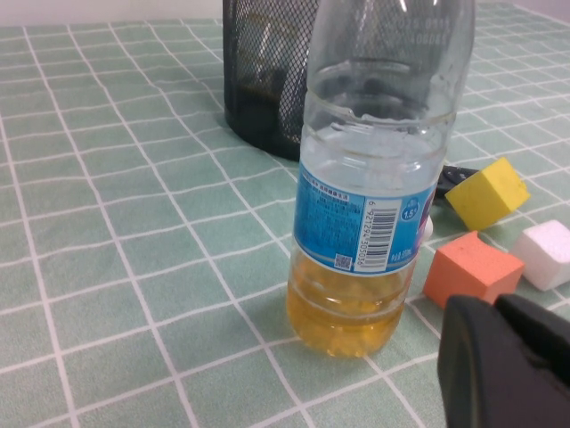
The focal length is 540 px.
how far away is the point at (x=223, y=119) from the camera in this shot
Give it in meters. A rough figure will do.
around 0.49 meters
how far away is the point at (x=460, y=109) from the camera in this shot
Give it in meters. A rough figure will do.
around 0.56 meters
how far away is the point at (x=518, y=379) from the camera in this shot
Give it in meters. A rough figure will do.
around 0.08 meters
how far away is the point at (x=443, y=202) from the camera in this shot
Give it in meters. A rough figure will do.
around 0.40 meters
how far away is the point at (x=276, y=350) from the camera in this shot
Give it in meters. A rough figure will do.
around 0.28 meters
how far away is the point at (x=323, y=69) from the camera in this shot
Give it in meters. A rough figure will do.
around 0.21 meters
